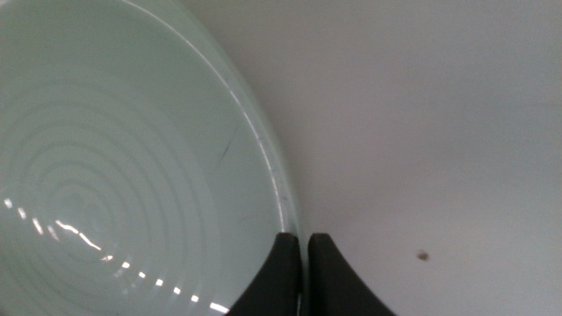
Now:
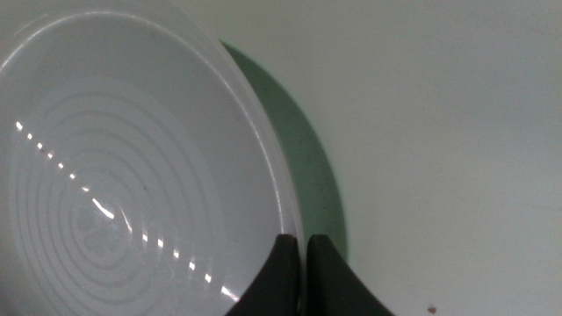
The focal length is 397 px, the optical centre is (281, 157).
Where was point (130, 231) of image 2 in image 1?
[35, 227]
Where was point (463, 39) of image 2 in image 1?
out of view
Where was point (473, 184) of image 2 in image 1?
[461, 87]
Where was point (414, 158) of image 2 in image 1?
[380, 66]
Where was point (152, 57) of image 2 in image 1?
out of view
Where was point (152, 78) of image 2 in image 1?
out of view
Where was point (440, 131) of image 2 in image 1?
[408, 22]
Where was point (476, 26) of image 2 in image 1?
out of view
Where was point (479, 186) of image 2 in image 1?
[469, 88]
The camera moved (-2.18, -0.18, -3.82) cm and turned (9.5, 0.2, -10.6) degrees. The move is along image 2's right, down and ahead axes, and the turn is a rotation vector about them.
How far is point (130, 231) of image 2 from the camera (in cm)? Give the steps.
In image 1: (35, 227)
Lens distortion: small
Corrected for the turn = (35, 227) rotated by (-9.5, -0.2, 10.6) degrees = (9, 248)
Disparity in x = 9 - 130 = -121 px
Pixels from centre = 9 - 281 = -272 px
Depth = (focal length × move right - pixels from centre × move ahead) / disparity = (397 × (-2.18) - (-272) × (-3.82)) / (-121) = (-865.46 - 1039.04) / (-121) = -1904.5 / (-121) = 15.7 cm
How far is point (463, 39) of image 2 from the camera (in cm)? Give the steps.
In image 1: out of view, so can't triangulate
Depth ≈ 15.4 cm
